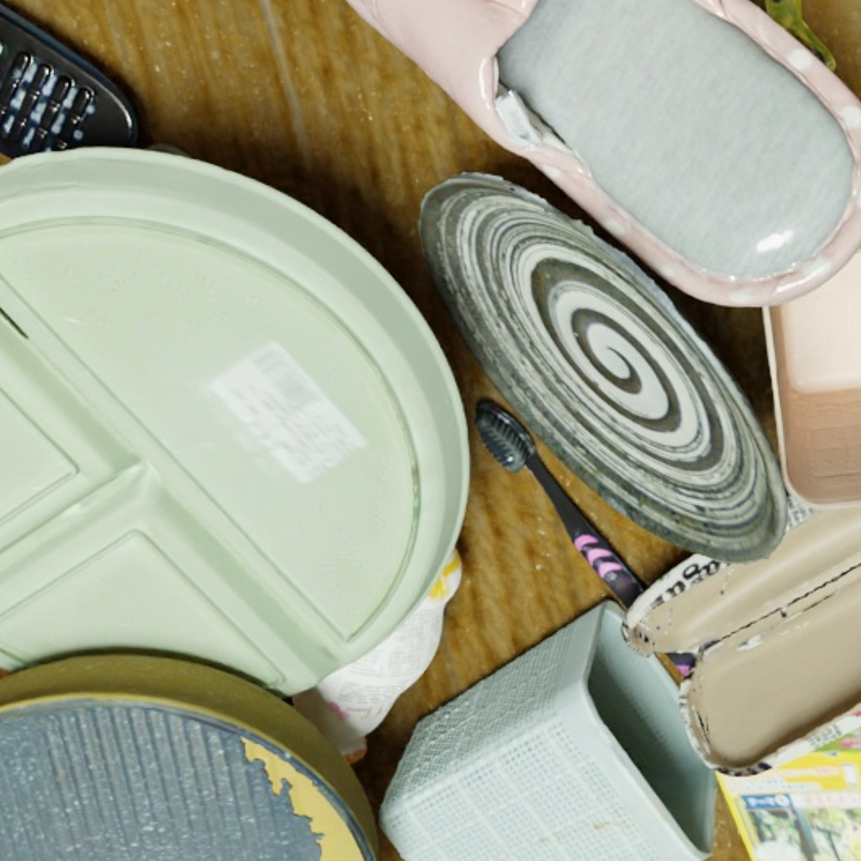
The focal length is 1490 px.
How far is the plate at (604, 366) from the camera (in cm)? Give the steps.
Edges: (446, 179), (756, 560)
Real size ≈ 17.9 cm
Apparent size = √((756 - 446)² + (560 - 179)²) = 491 px
Distance = focal length × real size / apparent size = 1490 × 17.9 / 491 = 54.3 cm
